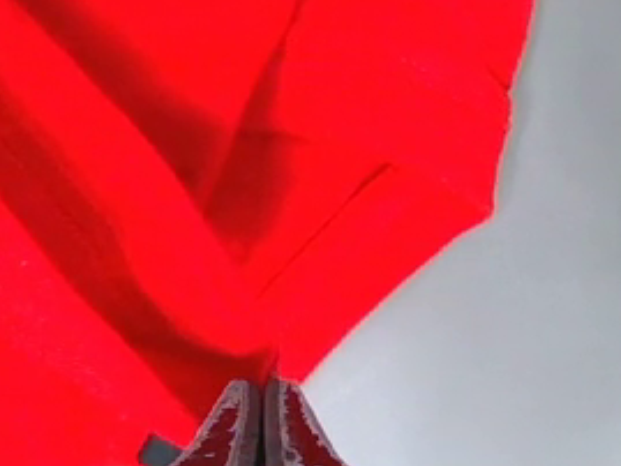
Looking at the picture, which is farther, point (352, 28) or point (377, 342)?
point (377, 342)

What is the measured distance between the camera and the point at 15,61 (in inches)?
6.78

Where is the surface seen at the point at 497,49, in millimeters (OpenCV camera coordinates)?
(37, -36, 181)

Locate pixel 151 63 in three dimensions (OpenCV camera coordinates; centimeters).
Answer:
(-3.2, -3.4, 18.2)

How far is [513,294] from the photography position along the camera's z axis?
207 mm

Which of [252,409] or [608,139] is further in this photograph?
[608,139]

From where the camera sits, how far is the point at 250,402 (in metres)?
0.130

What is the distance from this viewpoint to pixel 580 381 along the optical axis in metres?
0.215

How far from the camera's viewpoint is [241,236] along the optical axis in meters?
0.188

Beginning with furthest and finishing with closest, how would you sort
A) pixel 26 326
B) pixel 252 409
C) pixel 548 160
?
pixel 548 160 > pixel 26 326 > pixel 252 409

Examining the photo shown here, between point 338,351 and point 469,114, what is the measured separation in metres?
0.060

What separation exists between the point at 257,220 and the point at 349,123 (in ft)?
0.091

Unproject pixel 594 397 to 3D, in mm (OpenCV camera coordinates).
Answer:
(68, 40, 216)

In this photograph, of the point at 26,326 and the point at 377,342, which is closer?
the point at 26,326

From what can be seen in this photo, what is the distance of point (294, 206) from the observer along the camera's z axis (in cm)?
18.8

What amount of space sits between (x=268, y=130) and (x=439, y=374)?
0.228ft

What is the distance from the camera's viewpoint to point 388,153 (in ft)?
0.587

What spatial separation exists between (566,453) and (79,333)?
0.401 ft

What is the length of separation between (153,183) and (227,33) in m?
0.035

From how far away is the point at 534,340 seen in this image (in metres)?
0.210

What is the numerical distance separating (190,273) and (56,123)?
0.039 m

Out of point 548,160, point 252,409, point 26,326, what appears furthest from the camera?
point 548,160

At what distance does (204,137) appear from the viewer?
0.185 meters
